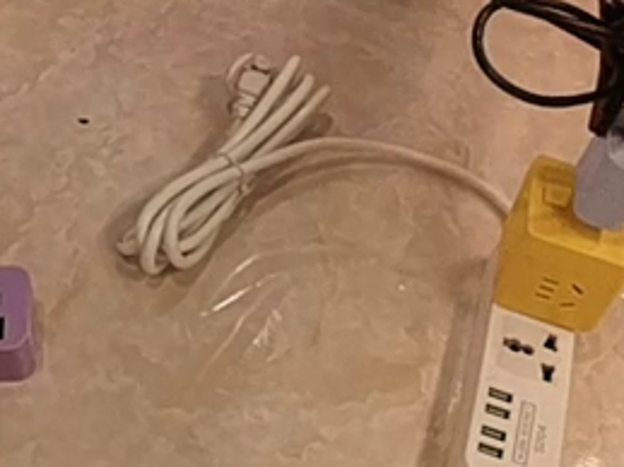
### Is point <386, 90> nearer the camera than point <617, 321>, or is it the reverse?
Point <617, 321>

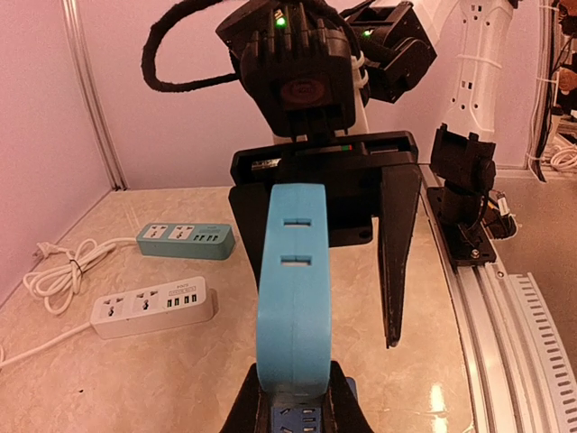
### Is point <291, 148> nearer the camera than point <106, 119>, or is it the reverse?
Point <291, 148>

